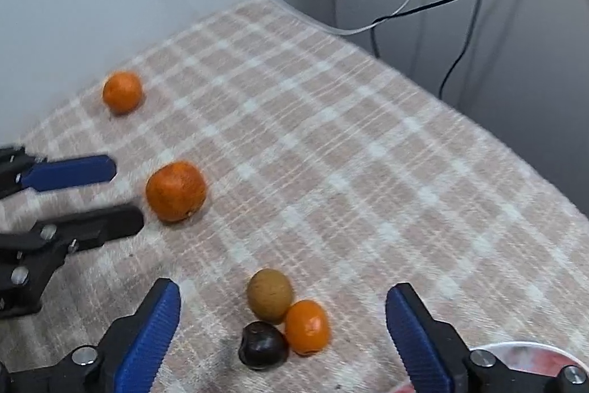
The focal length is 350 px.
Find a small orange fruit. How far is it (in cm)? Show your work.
Position in the image: (178, 189)
Edge pixels: (161, 168), (192, 214)
Span in pixels = sqrt((192 - 161)^2 + (214 - 168)^2) = 55 px
Physical span: about 3.5 cm
Distance = focal length * physical span / span in pixels = 350 * 3.5 / 55 = 22.3 cm
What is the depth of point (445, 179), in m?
0.22
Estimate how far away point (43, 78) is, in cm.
28.9
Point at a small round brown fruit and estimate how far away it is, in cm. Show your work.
Position in the image: (269, 292)
Edge pixels: (257, 316), (281, 272)
Span in pixels = sqrt((281 - 257)^2 + (316 - 272)^2) = 50 px
Physical span: about 2.7 cm
Distance = focal length * physical span / span in pixels = 350 * 2.7 / 50 = 18.9 cm
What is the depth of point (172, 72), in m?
0.32
